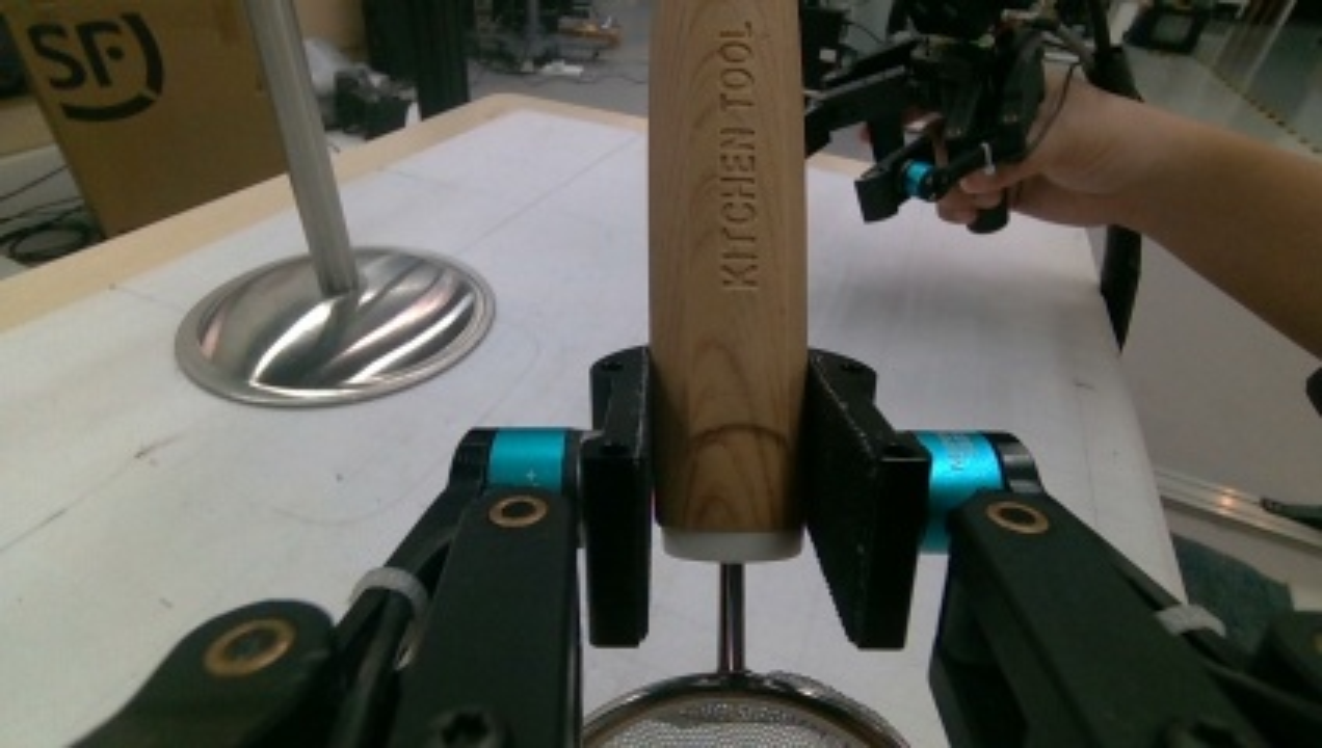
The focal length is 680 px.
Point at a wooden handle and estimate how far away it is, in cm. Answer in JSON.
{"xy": [728, 210], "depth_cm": 8.6}
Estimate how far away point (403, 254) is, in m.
0.393
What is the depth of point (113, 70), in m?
1.454
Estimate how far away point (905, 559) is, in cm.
7.3
